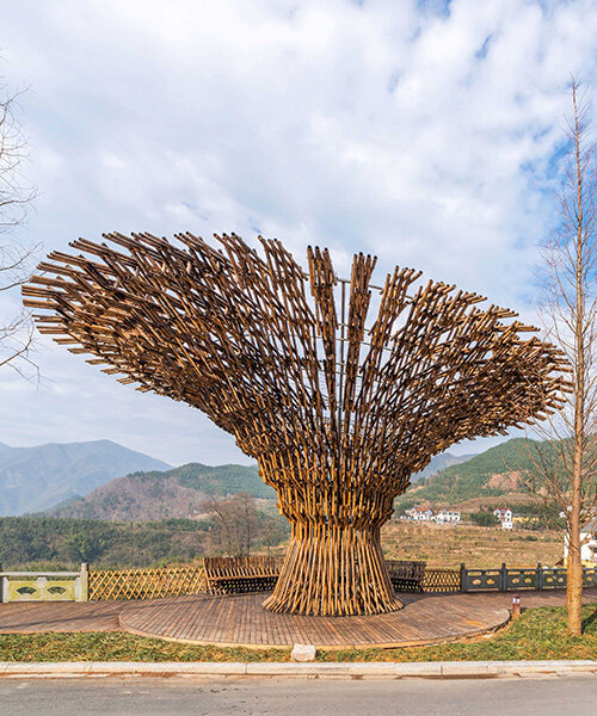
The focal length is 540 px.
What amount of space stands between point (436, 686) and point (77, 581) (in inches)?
329

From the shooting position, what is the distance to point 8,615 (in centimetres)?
1057

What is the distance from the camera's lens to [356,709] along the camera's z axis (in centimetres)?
624

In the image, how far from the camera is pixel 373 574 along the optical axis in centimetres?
1101

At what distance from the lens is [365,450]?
35.0 ft

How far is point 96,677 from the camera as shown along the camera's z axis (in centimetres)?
724

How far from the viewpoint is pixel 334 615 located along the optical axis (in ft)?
34.2

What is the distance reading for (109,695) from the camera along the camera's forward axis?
259 inches

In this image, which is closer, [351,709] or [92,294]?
[351,709]

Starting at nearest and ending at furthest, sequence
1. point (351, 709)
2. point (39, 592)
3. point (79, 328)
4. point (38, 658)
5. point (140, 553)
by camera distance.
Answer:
1. point (351, 709)
2. point (38, 658)
3. point (79, 328)
4. point (39, 592)
5. point (140, 553)

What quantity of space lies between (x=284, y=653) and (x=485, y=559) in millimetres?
33562

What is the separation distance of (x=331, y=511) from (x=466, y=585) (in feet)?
19.9

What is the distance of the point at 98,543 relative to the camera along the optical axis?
57906 millimetres

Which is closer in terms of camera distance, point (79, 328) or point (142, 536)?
point (79, 328)

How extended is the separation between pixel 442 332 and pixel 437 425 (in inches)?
85.5

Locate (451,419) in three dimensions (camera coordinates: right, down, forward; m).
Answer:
(3.43, 1.38, 12.02)

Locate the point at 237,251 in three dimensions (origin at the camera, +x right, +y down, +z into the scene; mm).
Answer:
(-1054, -1832, 9211)

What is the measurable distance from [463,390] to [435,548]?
116 ft

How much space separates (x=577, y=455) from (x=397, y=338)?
3.97 m

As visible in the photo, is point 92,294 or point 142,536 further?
point 142,536

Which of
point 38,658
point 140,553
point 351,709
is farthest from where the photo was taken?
point 140,553

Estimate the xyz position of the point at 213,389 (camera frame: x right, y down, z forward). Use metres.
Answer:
(-1.66, 0.62, 10.45)

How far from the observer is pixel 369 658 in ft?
26.4
